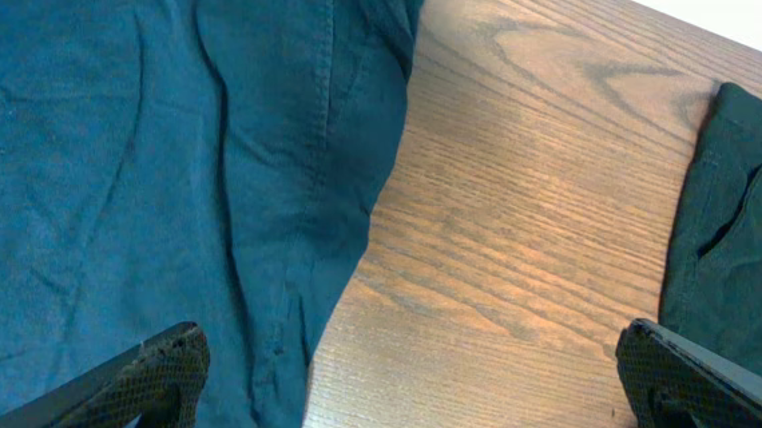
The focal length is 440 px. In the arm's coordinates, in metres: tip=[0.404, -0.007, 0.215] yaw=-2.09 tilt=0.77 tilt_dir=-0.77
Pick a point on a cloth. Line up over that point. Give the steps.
Cloth: pixel (751, 282)
Spot straight below the gripper: (339, 324)
Error right in the picture: about 0.362 m
Error up in the picture: about 0.035 m
Picture right, in the arm's axes = (cos(yaw), sin(yaw)) = (cos(-2.09), sin(-2.09)) = (-0.496, -0.868)
Picture up, in the arm's axes = (-sin(yaw), cos(yaw)) = (0.868, -0.496)
Move = error right * picture right + error up * picture up = 0.362 * (-0.496, -0.868) + 0.035 * (0.868, -0.496) = (-0.149, -0.332) m
Target = tip + move = (0.404, -0.007) + (-0.149, -0.332) = (0.255, -0.339) m
Distance to move = sqrt((-0.149)^2 + (-0.332)^2) = 0.364 m
Lined up to begin with (within 0.02 m)? 0.364 >= 0.02, so no
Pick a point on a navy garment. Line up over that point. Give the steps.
Navy garment: pixel (199, 68)
Spot straight below the gripper: (339, 324)
Error right in the picture: about -0.095 m
Error up in the picture: about 0.144 m
Picture right, in the arm's axes = (cos(yaw), sin(yaw)) = (cos(-2.09), sin(-2.09)) = (-0.496, -0.868)
Picture up, in the arm's axes = (-sin(yaw), cos(yaw)) = (0.868, -0.496)
Move = error right * picture right + error up * picture up = -0.095 * (-0.496, -0.868) + 0.144 * (0.868, -0.496) = (0.172, 0.011) m
Target = tip + move = (0.404, -0.007) + (0.172, 0.011) = (0.576, 0.004) m
Distance to move = sqrt(0.172^2 + 0.011^2) = 0.172 m
Lined up to begin with (within 0.02 m)? 0.172 >= 0.02, so no
